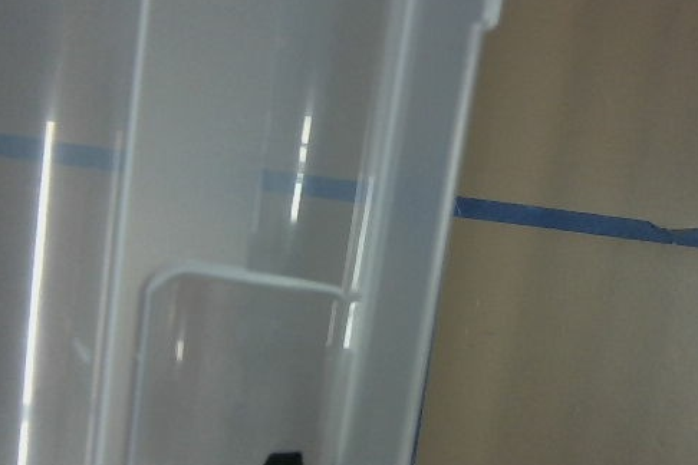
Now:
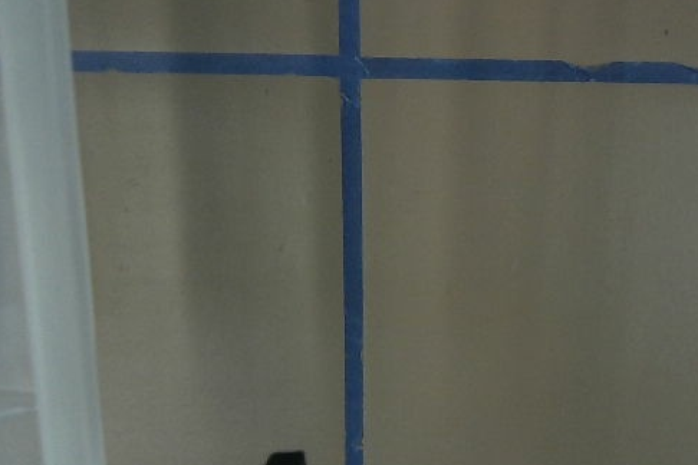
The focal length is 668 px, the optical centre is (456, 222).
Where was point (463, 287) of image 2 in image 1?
[521, 431]
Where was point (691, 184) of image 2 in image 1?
out of view
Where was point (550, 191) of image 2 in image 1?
[620, 343]
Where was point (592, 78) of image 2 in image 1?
[674, 240]
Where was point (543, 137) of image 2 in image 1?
[621, 291]
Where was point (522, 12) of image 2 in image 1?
[617, 171]
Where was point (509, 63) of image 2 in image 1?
[598, 218]
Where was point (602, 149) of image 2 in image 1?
[674, 308]
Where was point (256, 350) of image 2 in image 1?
out of view
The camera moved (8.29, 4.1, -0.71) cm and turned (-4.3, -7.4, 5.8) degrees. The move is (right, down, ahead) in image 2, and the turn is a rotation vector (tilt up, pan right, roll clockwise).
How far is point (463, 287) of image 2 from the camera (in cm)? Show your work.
Same point in image 1: (521, 431)
Lens distortion: small
Corrected for the turn = (521, 431) rotated by (4.3, 7.4, -5.8) degrees = (626, 369)
Parallax in x = 626 - 463 = 163 px
Pixels from centre = 626 - 456 = 170 px
Depth = (focal length · move right - pixels from centre · move ahead) / parallax = (668 · 8.29 - 170 · (-0.71)) / 163 = (5537.72 - (-120.7)) / 163 = 5658.42 / 163 = 34.7 cm
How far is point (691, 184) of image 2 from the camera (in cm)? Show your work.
Same point in image 1: out of view, so can't triangulate
Depth ≈ 33.1 cm
